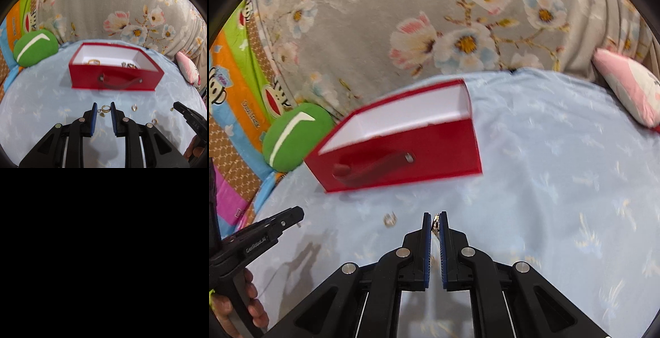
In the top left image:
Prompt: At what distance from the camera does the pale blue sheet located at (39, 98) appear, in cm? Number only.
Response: 20.2

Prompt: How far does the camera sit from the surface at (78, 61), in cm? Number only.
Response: 32.0

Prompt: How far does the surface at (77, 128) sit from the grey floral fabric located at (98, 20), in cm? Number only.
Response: 59.1

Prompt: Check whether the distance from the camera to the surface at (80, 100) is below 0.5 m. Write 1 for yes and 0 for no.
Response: 1

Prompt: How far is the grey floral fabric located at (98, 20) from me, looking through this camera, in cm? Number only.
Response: 41.8

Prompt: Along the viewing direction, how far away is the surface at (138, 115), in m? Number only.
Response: 0.202

